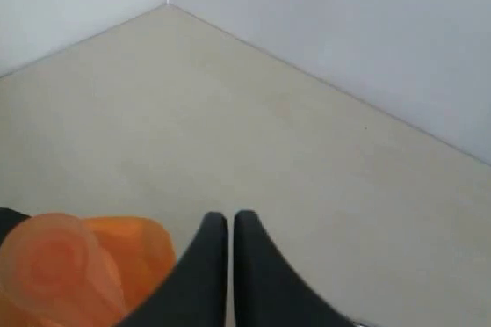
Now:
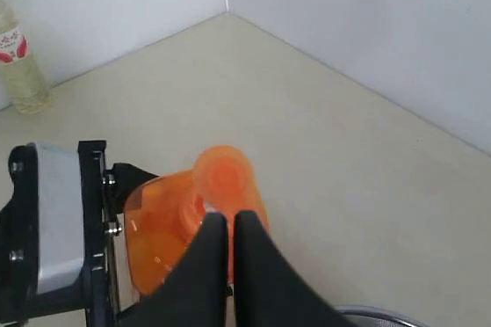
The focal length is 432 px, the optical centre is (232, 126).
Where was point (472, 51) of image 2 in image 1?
[417, 33]
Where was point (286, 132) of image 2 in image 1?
[231, 128]
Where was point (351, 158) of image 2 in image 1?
[299, 153]
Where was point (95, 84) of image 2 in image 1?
[20, 86]
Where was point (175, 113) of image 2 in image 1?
[109, 114]
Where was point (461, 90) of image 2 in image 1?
[408, 75]
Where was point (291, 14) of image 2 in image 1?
[232, 4]
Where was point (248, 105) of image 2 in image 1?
[189, 102]
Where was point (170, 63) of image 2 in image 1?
[106, 61]
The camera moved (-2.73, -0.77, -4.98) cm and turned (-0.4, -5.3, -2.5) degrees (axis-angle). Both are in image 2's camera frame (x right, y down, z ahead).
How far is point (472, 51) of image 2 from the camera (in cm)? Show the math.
Match in image 1: (417, 33)
Lens distortion: small
Corrected for the turn = (417, 33) rotated by (0.4, 5.3, 2.5) degrees = (471, 35)
Disparity in y = 35 - 51 = -16 px
Pixels from centre = 35 - 126 = -91 px
Depth = (focal length · move down - pixels from centre · move ahead) / disparity = (432 · (-0.77) - (-91) · (-4.98)) / (-16) = (-332.64 - 453.18) / (-16) = -785.82 / (-16) = 49.1 cm
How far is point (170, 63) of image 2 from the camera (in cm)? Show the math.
Match in image 1: (106, 61)
Lens distortion: small
Corrected for the turn = (106, 61) rotated by (0.4, 5.3, 2.5) degrees = (151, 55)
Disparity in x = 151 - 170 = -19 px
Pixels from centre = 151 - 232 = -81 px
Depth = (focal length · move right - pixels from centre · move ahead) / disparity = (432 · (-2.73) - (-81) · (-4.98)) / (-19) = (-1179.36 - 403.38) / (-19) = -1582.74 / (-19) = 83.3 cm
